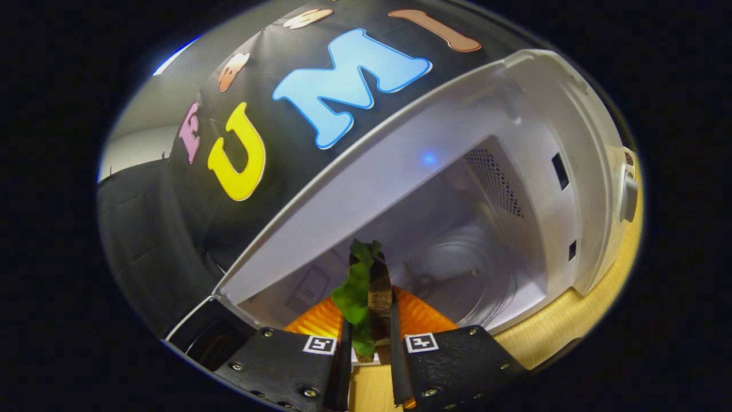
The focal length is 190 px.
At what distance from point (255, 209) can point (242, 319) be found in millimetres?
468

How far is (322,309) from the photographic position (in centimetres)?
9.7

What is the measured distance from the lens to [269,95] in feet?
1.226

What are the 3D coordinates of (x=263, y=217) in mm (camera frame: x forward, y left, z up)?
(520, 335, -15)

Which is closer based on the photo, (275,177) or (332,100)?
(332,100)

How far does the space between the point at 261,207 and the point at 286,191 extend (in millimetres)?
122

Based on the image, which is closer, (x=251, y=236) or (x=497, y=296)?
(x=497, y=296)

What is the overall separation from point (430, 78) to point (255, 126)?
1.602ft

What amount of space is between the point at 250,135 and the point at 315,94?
0.803ft

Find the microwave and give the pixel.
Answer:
(549, 143)

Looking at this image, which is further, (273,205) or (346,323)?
(273,205)

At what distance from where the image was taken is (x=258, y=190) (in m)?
0.486

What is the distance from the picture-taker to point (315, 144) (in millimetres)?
409

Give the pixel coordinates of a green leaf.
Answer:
(354, 292)

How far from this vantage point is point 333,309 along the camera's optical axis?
0.098m

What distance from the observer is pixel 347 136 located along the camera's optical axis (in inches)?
15.29

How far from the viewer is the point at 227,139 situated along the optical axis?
44.5 centimetres

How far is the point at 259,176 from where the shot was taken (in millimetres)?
468

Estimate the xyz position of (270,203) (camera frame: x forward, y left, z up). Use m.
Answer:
(0.496, 0.297, 0.032)
